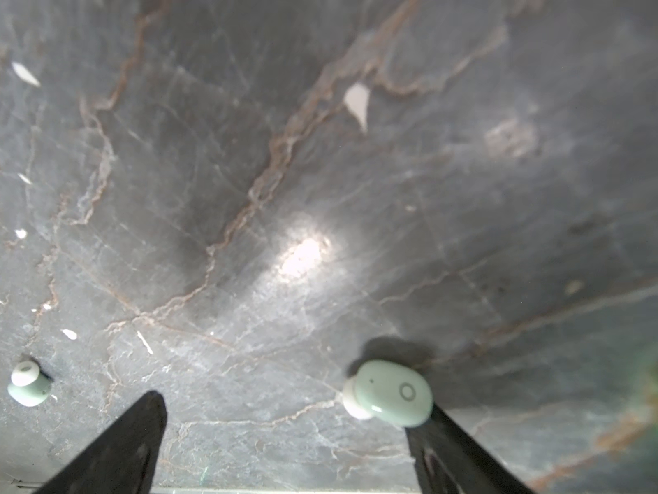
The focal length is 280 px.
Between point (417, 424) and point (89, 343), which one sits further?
point (89, 343)

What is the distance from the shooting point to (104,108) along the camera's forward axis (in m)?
0.059

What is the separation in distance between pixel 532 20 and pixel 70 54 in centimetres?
8.8

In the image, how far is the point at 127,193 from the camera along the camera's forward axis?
0.071 meters

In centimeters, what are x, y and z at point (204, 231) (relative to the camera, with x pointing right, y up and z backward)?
(-3.6, 0.4, -7.4)

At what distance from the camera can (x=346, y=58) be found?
0.167 feet

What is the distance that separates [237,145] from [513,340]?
8.4cm

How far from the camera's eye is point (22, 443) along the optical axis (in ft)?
0.857

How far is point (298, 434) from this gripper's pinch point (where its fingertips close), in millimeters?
49

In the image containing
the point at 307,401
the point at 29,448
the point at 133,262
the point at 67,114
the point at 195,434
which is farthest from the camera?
the point at 29,448

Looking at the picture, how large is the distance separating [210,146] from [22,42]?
0.156ft

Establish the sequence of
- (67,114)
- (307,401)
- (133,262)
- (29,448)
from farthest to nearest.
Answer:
(29,448), (307,401), (133,262), (67,114)

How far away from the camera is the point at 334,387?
105 millimetres

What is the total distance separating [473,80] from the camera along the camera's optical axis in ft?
0.169

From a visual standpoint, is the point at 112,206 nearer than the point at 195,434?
Yes

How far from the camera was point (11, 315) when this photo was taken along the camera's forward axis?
11.6 centimetres

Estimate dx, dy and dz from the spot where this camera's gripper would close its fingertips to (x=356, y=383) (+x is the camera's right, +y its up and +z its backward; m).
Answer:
(0.024, 0.010, 0.002)

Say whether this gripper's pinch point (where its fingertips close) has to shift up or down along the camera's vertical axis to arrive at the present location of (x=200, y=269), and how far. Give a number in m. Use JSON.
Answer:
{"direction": "up", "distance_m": 0.044}

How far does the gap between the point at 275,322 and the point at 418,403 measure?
0.157 ft

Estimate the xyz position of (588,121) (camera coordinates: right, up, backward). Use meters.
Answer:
(0.042, 0.020, -0.053)

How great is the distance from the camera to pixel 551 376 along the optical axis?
0.086 metres

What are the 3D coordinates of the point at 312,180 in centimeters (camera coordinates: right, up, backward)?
(-0.4, 1.4, -6.3)

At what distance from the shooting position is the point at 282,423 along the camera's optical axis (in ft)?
0.414

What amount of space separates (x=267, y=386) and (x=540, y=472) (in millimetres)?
103

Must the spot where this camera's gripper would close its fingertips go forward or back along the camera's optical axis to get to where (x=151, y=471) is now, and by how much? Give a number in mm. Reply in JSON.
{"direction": "back", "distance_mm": 17}

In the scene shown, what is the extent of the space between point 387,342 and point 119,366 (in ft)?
0.429

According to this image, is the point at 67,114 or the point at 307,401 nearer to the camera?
the point at 67,114
